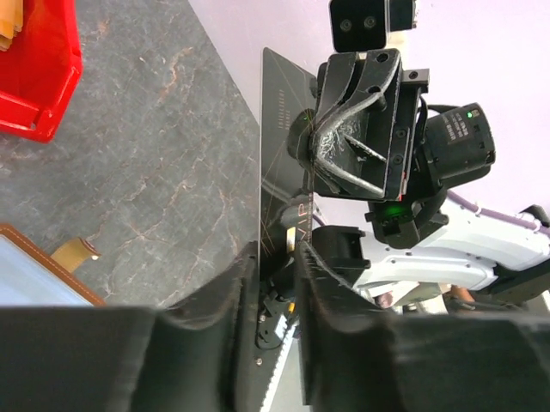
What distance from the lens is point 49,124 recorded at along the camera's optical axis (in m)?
0.265

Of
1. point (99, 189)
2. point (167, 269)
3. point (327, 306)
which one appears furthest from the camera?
point (167, 269)

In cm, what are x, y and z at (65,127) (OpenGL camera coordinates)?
(-20.7, 7.7, -32.2)

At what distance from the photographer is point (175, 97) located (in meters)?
0.490

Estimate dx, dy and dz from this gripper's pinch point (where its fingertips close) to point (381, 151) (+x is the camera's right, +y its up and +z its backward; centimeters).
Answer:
(6.8, 5.6, -7.1)

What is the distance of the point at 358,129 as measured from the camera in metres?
0.208

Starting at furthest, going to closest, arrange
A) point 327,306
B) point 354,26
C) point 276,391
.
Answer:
point 276,391 → point 354,26 → point 327,306

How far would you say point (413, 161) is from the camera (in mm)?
299

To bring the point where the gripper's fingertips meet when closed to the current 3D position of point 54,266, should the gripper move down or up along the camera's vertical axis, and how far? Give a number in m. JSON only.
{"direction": "down", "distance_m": 0.028}

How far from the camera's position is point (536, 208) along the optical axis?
0.443 metres

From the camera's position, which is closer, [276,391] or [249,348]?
[249,348]

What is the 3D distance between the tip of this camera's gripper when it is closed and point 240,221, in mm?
374

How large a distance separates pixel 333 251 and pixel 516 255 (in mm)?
228

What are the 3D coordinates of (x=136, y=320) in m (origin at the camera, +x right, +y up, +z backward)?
(-0.014, -0.011, -0.033)

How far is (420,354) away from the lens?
31mm

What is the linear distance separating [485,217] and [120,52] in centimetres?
48.8

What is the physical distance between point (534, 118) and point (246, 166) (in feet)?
1.735

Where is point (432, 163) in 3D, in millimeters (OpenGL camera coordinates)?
(129, 37, -284)

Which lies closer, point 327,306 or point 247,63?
point 327,306

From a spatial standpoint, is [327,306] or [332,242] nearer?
[327,306]

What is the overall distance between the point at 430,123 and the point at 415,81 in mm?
65

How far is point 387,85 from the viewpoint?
21.3 cm

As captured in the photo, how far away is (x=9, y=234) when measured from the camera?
0.816ft

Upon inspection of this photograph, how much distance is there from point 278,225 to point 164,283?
0.851 feet

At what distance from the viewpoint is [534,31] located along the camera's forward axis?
545 millimetres

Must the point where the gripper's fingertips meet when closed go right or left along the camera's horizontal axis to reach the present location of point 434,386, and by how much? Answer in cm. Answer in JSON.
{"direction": "right", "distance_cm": 1.6}

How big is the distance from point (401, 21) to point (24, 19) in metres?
0.325
